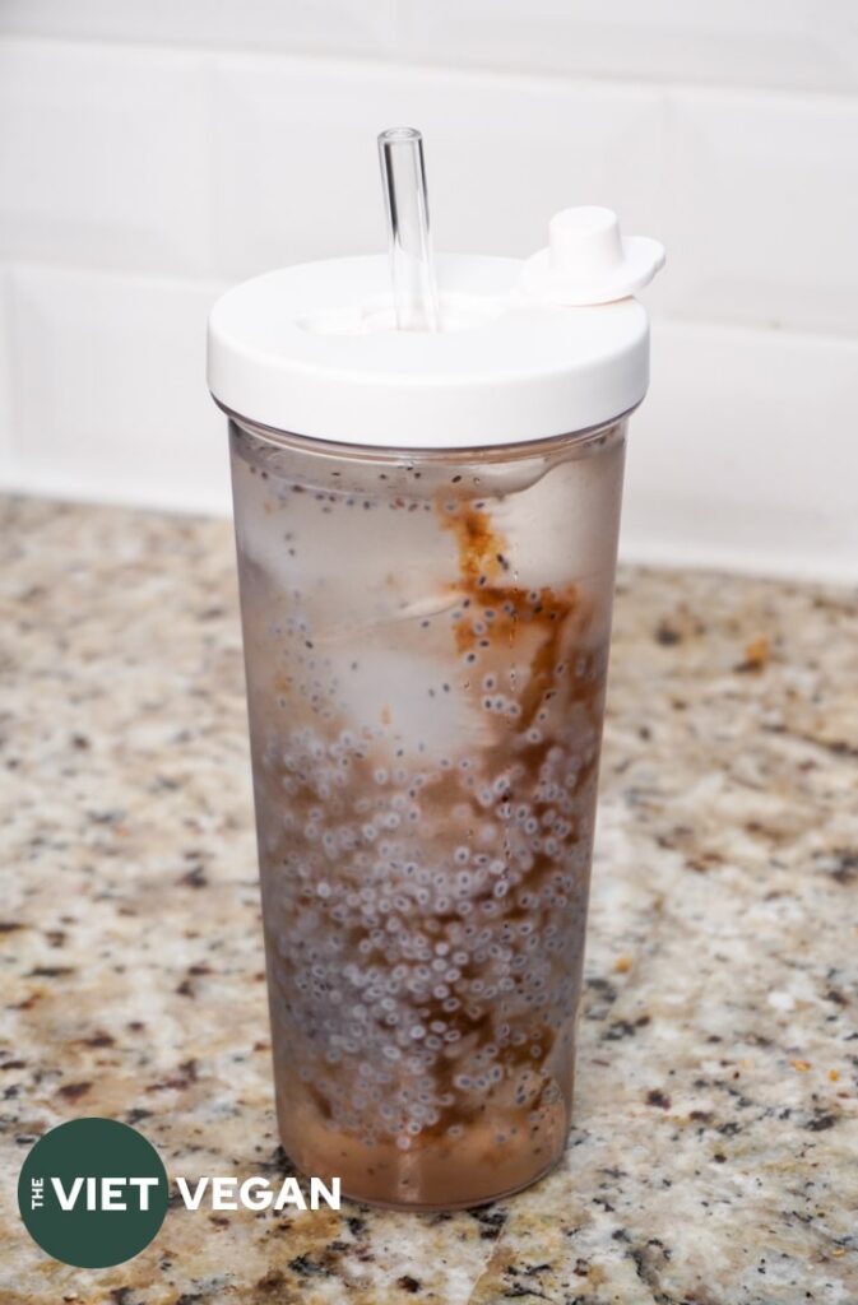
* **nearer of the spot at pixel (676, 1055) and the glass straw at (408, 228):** the glass straw at (408, 228)
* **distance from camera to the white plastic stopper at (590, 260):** 59.9 centimeters
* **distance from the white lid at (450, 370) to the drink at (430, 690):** 7.3 centimeters
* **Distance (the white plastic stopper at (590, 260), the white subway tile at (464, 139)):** 34.2 centimeters
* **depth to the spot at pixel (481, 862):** 60.9 centimeters
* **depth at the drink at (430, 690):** 58.8 centimeters
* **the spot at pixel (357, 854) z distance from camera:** 61.0 centimeters
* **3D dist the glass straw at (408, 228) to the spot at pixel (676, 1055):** 24.0 centimeters
